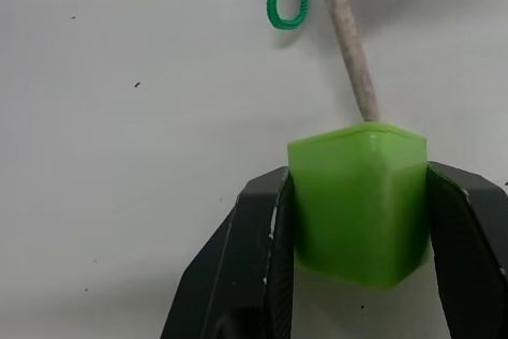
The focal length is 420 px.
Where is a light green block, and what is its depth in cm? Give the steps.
Pixel: (359, 200)
Edges: (357, 125), (359, 283)
Size in pixels = √((359 - 357)² + (283 - 125)²) = 158 px
Real size ≈ 3.1 cm
Distance = focal length · real size / size in pixels = 420 · 3.1 / 158 = 8.2 cm
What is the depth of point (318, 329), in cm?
8.9
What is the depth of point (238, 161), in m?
0.10
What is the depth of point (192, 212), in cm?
9.7
